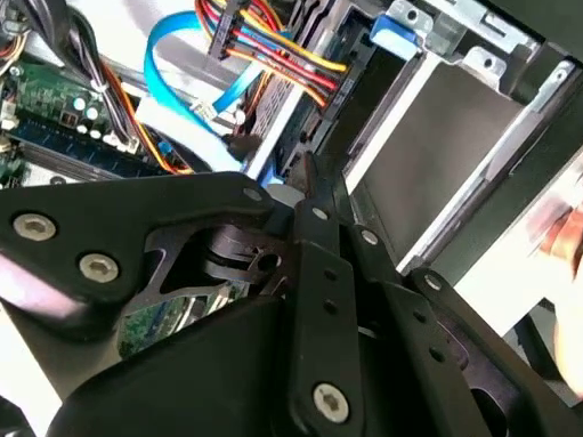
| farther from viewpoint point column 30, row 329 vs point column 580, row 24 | point column 580, row 24 |
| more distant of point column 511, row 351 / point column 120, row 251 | point column 511, row 351 |
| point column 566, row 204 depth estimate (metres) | 0.408 |
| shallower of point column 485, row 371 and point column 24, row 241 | point column 24, row 241 |
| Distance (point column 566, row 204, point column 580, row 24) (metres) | 0.307 |
